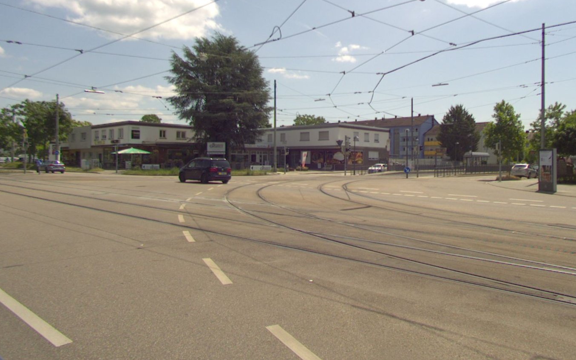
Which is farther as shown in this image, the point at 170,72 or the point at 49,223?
the point at 170,72

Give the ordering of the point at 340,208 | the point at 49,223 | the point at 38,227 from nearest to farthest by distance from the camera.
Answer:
the point at 38,227, the point at 49,223, the point at 340,208

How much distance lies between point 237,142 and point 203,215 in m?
49.5

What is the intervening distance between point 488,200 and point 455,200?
1398mm

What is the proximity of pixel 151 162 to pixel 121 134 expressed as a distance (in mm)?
6018

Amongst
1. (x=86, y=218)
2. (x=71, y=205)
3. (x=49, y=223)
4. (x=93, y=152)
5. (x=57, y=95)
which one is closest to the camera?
(x=49, y=223)

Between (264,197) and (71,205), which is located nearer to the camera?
(71,205)

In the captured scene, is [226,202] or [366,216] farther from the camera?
[226,202]

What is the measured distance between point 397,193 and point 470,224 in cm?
1114

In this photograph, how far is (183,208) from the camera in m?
13.7

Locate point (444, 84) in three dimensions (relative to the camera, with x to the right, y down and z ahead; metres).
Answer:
(14.15, -8.39, 36.94)

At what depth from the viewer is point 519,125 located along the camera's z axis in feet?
126

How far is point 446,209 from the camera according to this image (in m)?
13.2

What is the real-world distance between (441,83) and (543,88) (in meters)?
8.83

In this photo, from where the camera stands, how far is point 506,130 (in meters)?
37.7

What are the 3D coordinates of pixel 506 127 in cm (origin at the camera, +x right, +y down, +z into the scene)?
(2046, -476, 3781)

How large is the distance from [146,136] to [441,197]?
183ft

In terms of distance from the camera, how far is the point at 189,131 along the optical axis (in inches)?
2798

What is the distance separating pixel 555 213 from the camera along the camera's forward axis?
12430 mm

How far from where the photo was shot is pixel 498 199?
56.9 feet

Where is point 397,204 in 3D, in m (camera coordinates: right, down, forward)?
(3.96, 0.86, 15.12)

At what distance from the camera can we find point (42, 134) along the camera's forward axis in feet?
257

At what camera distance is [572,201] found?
16703mm
